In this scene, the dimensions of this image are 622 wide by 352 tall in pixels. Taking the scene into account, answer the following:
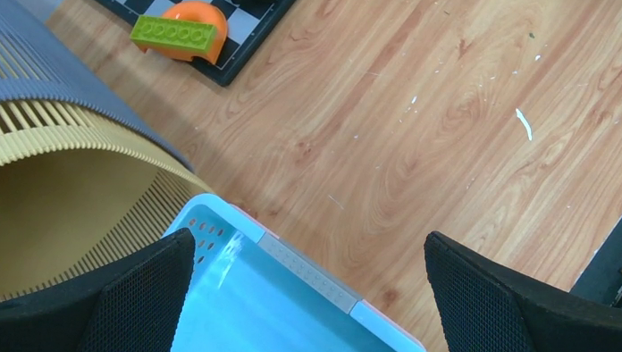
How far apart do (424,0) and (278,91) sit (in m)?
0.189

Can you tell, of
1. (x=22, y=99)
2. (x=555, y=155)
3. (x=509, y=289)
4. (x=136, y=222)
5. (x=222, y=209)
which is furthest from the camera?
(x=136, y=222)

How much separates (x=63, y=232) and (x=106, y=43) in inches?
9.96

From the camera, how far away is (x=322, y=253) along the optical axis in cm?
37.8

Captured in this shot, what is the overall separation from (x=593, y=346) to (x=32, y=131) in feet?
0.820

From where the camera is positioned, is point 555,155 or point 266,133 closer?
point 555,155

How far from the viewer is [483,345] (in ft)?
0.323

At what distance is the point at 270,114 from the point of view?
43.1cm

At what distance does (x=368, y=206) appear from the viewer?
381 millimetres

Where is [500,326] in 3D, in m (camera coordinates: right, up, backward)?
(0.045, -0.036, -0.090)

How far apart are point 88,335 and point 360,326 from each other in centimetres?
28.8

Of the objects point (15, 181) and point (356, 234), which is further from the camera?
point (15, 181)

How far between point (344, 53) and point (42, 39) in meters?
0.294

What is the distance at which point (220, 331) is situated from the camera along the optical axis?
356 mm

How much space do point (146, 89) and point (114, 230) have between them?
0.576 feet

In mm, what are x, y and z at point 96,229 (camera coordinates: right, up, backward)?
(-240, -60, -426)

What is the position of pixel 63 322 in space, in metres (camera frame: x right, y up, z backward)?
(-0.047, -0.028, -0.071)

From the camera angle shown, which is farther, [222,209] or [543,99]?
[543,99]

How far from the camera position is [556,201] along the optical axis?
1.134ft

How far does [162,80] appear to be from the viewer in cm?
47.4

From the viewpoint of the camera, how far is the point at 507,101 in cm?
37.9

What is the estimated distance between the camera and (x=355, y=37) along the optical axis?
17.06 inches

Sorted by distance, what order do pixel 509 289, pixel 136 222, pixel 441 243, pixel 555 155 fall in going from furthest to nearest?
pixel 136 222, pixel 555 155, pixel 441 243, pixel 509 289
